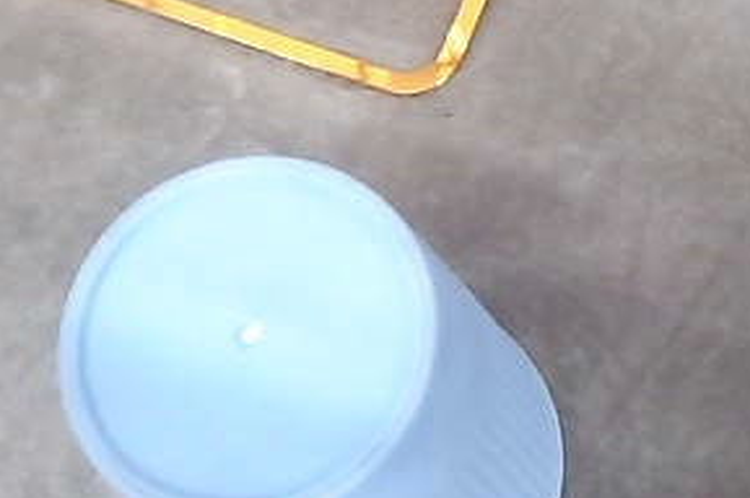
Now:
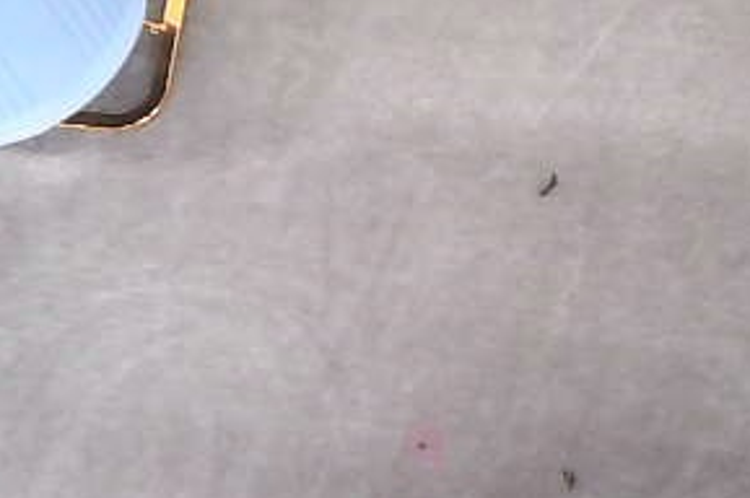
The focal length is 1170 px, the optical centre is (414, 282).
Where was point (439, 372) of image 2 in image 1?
[742, 444]
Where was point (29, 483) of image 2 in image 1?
hidden
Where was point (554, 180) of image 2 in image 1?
out of view
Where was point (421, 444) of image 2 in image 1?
out of view
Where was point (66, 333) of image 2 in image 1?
hidden
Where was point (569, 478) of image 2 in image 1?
out of view
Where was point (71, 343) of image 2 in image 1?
hidden
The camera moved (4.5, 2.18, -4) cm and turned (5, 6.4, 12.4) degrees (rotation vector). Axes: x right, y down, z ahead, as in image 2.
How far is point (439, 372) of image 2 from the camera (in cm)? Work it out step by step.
Match in image 1: (742, 444)
Lens distortion: small
Corrected for the turn = (742, 444) rotated by (-5, -6.4, -12.4) degrees = (646, 483)
Shift in x = 646 - 439 = 207 px
Pixels from centre = 646 - 414 = 232 px
Depth = (focal length * move right - pixels from centre * move ahead) / shift = (1170 * 4.5 - 232 * (-4)) / 207 = (5265 - (-928)) / 207 = 6193 / 207 = 29.9 cm
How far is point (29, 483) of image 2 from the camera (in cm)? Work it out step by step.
Match in image 1: hidden, so can't triangulate
Depth ~ 30.2 cm
